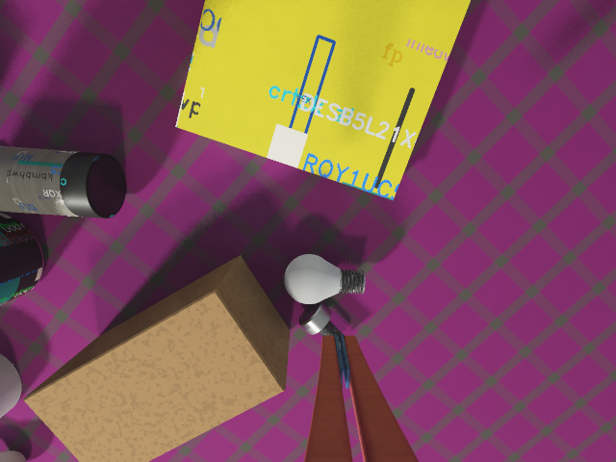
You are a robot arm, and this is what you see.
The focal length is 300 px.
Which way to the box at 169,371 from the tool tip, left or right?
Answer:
left
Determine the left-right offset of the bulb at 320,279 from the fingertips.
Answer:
left 4 millimeters
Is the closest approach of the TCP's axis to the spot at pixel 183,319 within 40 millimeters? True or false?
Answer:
false
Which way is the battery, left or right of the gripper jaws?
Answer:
left
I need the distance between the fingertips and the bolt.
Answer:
69 millimeters
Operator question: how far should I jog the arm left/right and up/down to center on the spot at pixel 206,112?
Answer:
left 61 millimeters; up 84 millimeters
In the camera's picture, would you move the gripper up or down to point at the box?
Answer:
down
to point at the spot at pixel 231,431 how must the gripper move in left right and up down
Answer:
left 63 millimeters; down 121 millimeters
